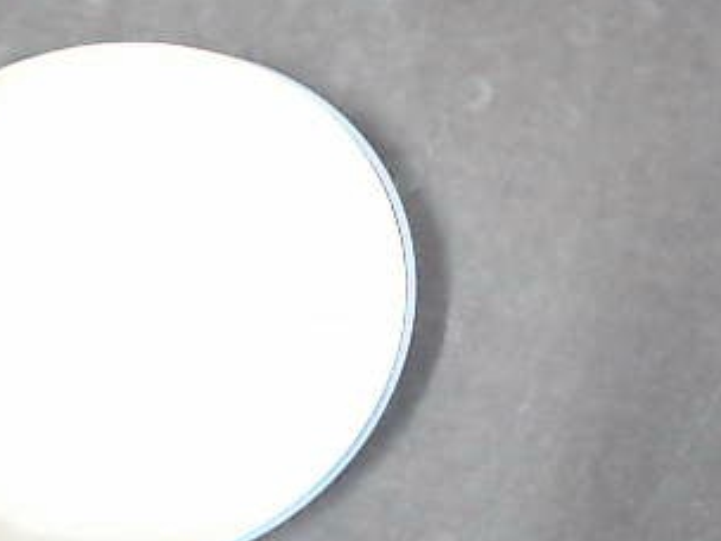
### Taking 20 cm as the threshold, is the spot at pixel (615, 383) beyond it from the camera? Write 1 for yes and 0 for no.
1

